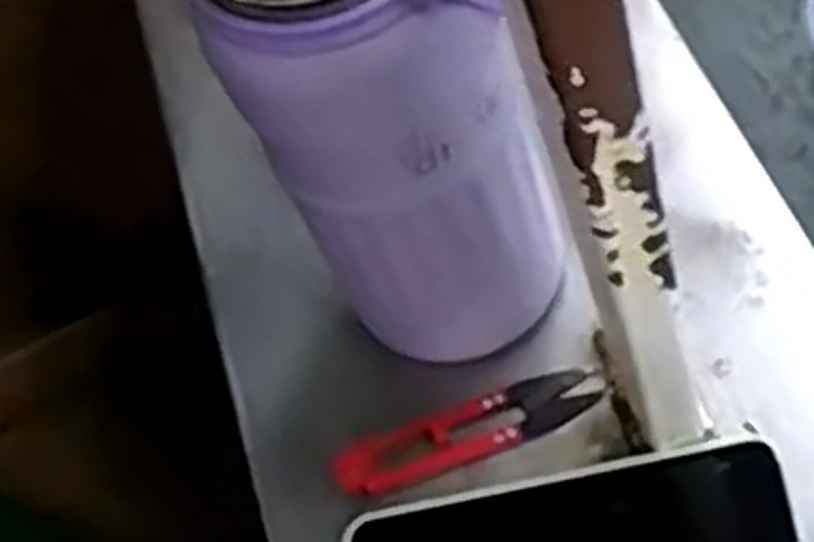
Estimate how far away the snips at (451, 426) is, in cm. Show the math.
Opposite edges: (335, 481), (607, 383)
Actual size ≈ 11.0 cm
Size in the image = sqrt((607 - 335)^2 + (481 - 383)^2) = 289 px
Focal length ≈ 1220 px
Distance from the camera = focal length * actual size / size in the image = 1220 * 11.0 / 289 = 46.4 cm
